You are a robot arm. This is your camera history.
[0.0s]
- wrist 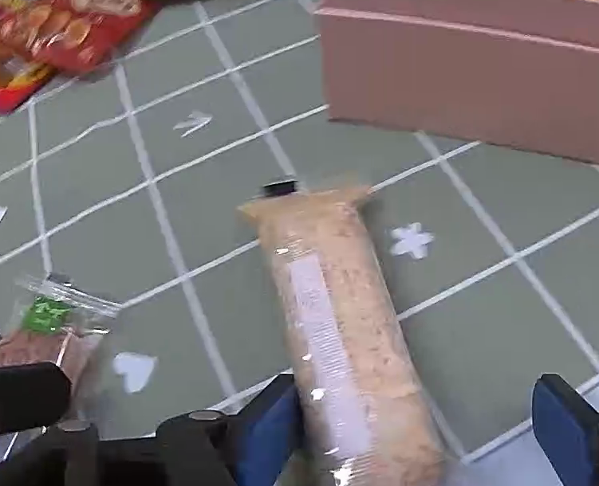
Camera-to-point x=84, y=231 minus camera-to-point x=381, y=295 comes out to 3 inches.
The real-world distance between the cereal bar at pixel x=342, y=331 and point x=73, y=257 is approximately 5 inches.
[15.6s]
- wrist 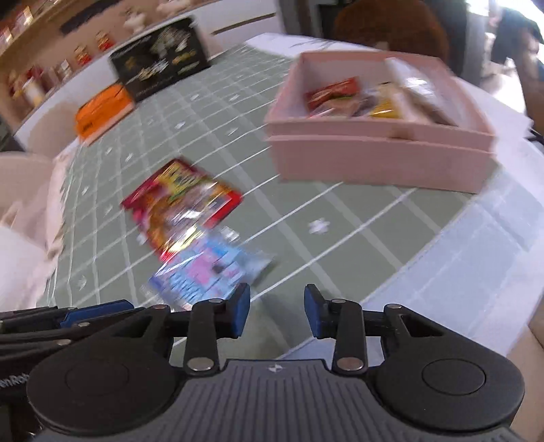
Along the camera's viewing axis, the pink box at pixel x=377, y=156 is 7 inches out.
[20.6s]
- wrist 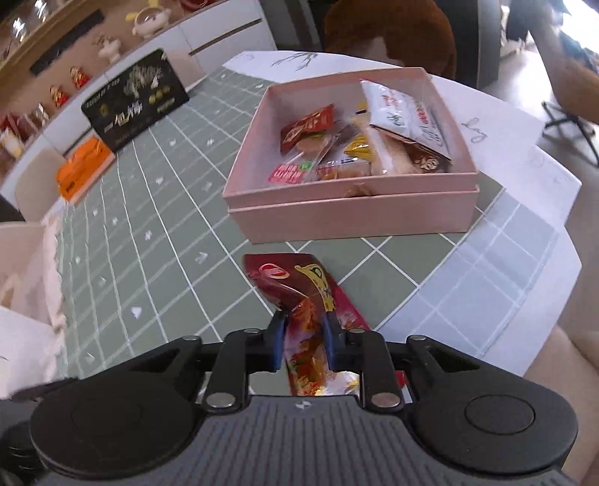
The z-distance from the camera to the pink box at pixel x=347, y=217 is 9 inches.
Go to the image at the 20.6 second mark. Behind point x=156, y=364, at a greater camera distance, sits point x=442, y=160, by 6 inches.
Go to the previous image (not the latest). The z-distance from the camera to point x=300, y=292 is 7 inches.
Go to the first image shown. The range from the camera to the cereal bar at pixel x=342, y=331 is 6 inches.
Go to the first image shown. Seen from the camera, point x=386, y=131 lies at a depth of 9 inches.
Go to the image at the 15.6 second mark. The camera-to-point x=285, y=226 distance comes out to 8 inches.
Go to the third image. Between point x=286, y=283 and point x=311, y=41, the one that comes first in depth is point x=286, y=283.
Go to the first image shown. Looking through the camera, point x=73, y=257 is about 9 inches away.
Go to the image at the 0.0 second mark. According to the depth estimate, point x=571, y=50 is 6 inches from the camera.
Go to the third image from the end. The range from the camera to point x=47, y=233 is 9 inches.
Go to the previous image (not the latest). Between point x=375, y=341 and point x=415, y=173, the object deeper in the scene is point x=415, y=173.
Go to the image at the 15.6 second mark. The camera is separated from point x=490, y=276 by 6 inches.
